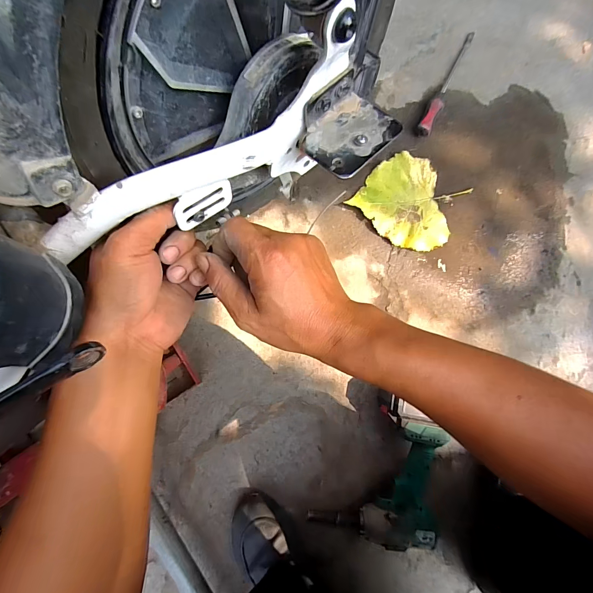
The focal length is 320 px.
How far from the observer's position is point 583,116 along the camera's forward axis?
0.673 metres

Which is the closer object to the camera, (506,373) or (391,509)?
(506,373)

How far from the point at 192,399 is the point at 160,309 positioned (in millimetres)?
342

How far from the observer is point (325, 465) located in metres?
0.539

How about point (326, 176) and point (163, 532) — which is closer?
point (163, 532)

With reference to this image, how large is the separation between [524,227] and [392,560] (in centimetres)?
65.2

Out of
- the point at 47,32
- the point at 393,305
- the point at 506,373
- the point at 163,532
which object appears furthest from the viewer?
the point at 393,305

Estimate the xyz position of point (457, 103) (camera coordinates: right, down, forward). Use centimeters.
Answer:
(33.2, -39.8, 65.4)

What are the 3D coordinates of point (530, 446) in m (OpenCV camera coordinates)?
(0.141, 0.090, 0.191)

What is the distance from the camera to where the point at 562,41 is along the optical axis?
705 millimetres

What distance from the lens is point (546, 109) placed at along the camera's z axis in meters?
0.675

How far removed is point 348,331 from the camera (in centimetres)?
23.3

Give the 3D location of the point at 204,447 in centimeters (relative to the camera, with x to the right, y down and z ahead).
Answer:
(-15.4, 25.3, 53.2)

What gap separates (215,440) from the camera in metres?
0.534

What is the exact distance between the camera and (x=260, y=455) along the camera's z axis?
53.4cm

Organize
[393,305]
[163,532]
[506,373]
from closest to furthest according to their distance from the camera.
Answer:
[506,373], [163,532], [393,305]

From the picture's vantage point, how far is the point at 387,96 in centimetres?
65.2

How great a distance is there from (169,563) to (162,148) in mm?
539

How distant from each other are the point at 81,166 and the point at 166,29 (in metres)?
0.106

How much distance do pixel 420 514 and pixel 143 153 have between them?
23.88 inches

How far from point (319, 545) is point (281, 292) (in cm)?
51.2

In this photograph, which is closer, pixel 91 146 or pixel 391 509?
pixel 91 146

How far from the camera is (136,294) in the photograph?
8.80 inches
